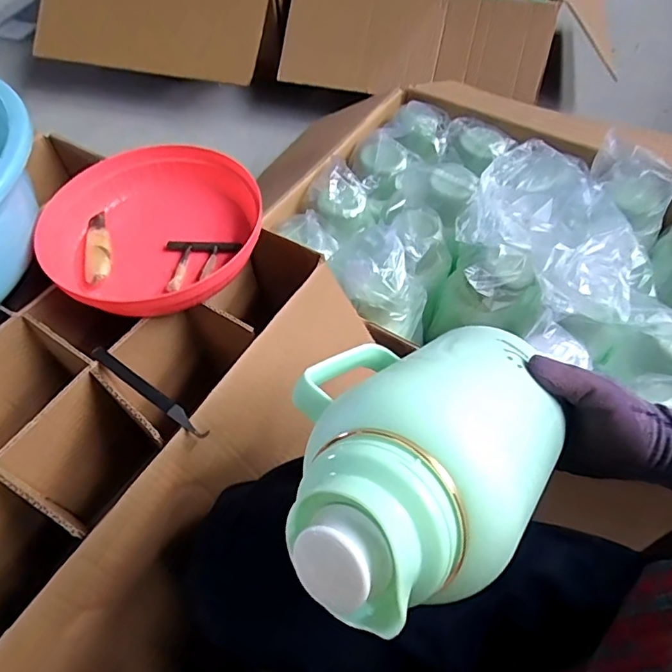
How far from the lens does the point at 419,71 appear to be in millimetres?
1327

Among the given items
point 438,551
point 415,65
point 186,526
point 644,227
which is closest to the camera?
point 438,551

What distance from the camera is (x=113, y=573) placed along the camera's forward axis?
1.300ft

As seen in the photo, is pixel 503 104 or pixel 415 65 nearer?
pixel 503 104

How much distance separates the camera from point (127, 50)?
1410 millimetres

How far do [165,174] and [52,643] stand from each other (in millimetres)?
470

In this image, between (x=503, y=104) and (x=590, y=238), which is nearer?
(x=590, y=238)

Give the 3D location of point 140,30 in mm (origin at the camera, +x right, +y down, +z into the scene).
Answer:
(-524, -818, 1371)

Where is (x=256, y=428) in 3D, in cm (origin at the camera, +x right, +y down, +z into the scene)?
(-7.6, 8.8, 48.9)

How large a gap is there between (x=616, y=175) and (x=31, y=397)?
0.898 m

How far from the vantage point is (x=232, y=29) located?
4.438ft

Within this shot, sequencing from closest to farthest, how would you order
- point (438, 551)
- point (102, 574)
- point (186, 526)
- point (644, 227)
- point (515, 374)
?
point (438, 551)
point (515, 374)
point (102, 574)
point (186, 526)
point (644, 227)

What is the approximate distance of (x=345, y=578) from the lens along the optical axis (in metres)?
0.216

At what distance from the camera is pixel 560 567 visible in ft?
1.138

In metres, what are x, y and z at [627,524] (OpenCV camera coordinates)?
(0.385, 0.249, 0.677)

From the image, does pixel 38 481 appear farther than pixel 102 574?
Yes

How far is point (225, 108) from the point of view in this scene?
1.481 meters

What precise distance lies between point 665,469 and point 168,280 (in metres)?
0.467

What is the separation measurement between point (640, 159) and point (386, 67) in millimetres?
779

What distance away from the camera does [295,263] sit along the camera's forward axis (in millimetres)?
588

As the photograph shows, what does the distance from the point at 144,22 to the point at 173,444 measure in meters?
1.359

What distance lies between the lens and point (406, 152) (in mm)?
924

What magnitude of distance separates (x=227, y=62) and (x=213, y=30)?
0.268ft
